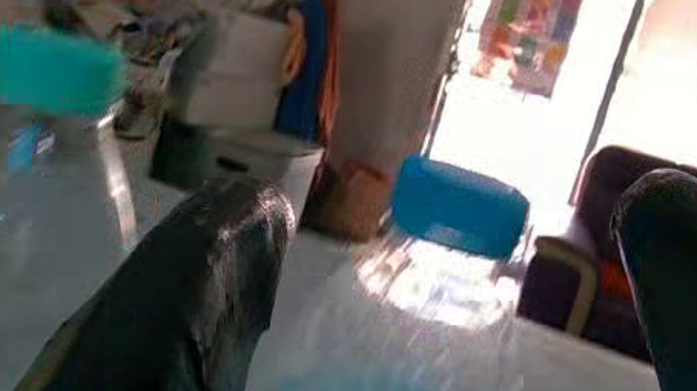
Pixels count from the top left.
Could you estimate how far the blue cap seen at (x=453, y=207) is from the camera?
around 13.8 centimetres
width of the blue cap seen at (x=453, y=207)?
around 1.8 centimetres
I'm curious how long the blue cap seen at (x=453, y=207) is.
around 3.0 centimetres
